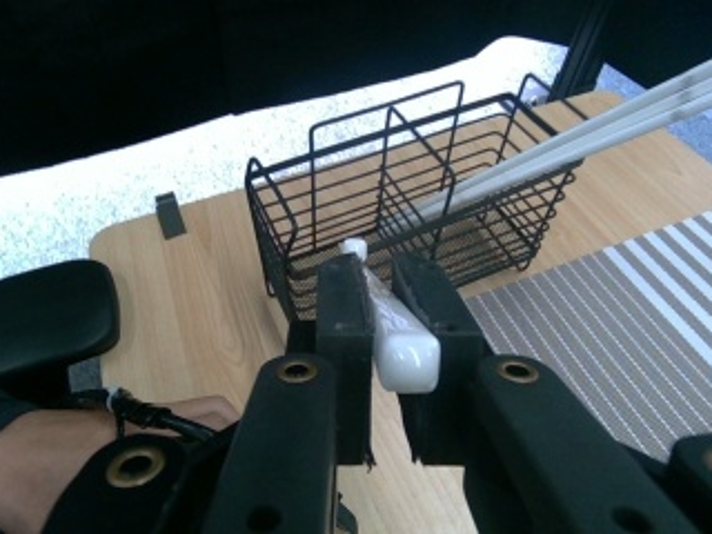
Q1. I'd like to know the distance between pixel (666, 203) and pixel (172, 116). Use centimeters. Return JSON.
A1. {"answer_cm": 110.1}

Q2. I'd like to know the distance between pixel (67, 312) and pixel (463, 290). Use centimeters. Return JSON.
A2. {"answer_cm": 31.1}

Q3. I'd like to know the distance between pixel (114, 85) and pixel (110, 67). Use centimeters. Return JSON.
A3. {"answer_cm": 4.4}

Q4. What's the camera's distance to pixel (67, 312)? Use centimeters. Return JSON.
A4. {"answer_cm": 35.7}

Q5. How far into the scene is pixel (666, 203), counting from the camera? Use centimeters. Return JSON.
A5. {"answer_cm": 46.8}

Q6. Need depth of pixel (463, 290) from the camera. Use centimeters. Return JSON.
A6. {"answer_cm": 40.1}

